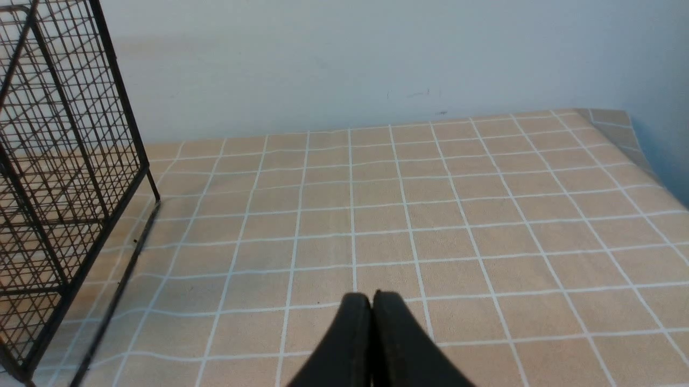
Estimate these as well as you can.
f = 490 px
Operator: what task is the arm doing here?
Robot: Can't tell; the gripper's just over a mostly empty tiled surface
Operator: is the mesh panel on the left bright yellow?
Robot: No, it's black
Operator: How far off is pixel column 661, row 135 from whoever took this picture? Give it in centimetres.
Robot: 65.1 cm
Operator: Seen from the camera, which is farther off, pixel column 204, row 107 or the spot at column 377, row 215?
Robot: Pixel column 204, row 107
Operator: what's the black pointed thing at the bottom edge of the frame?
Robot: Looks like the gripper's fingertips
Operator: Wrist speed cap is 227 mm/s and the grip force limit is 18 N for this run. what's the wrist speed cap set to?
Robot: The wrist speed cap is 227 mm/s.
